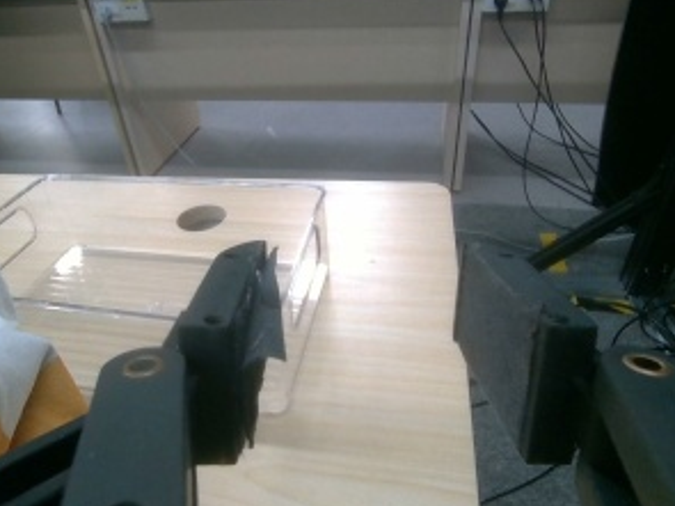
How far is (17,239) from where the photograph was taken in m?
0.462

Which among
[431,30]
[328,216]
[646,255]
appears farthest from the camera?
[431,30]

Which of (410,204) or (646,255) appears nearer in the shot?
(410,204)

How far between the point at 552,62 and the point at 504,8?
21.5cm

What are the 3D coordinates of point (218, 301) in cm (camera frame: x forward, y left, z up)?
(7.9, 1.9, -0.8)

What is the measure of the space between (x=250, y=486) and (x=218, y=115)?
2.314m

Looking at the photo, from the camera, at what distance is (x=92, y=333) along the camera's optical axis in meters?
0.378

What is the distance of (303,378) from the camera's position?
337 mm

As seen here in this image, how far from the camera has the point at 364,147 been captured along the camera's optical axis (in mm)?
2066

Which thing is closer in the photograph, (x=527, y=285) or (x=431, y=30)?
(x=527, y=285)

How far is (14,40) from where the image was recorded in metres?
1.607

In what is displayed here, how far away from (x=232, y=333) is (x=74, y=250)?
0.462m

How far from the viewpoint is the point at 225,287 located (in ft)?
0.274

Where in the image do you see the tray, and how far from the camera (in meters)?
[165, 257], 0.454 meters

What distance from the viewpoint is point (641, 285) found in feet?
4.223

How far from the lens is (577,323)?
7.0cm

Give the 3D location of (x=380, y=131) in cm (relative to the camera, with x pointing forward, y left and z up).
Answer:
(218.4, -18.8, 53.1)

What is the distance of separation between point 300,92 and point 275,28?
0.687ft
